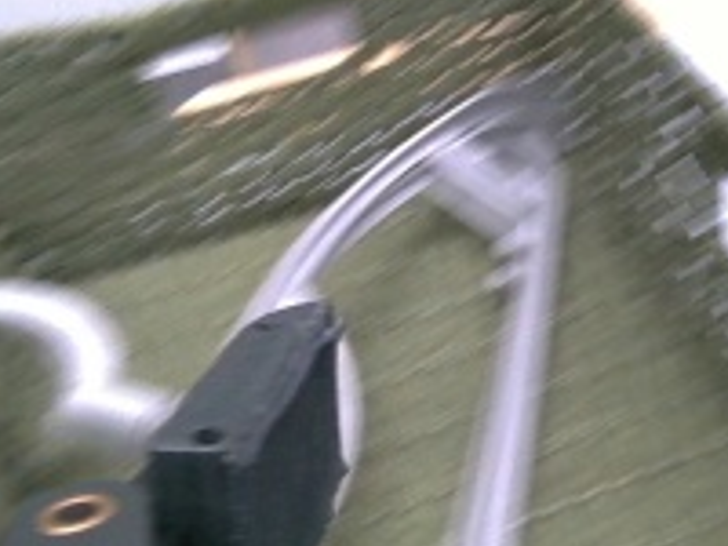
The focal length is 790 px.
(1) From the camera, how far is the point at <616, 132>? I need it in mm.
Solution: 296
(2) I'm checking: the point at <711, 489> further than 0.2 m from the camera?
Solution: Yep
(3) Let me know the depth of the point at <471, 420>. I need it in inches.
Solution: 11.2
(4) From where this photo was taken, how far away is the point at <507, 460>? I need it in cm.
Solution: 26.9
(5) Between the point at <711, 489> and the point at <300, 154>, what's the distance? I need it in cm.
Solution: 21.7
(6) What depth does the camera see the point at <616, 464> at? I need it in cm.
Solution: 26.4
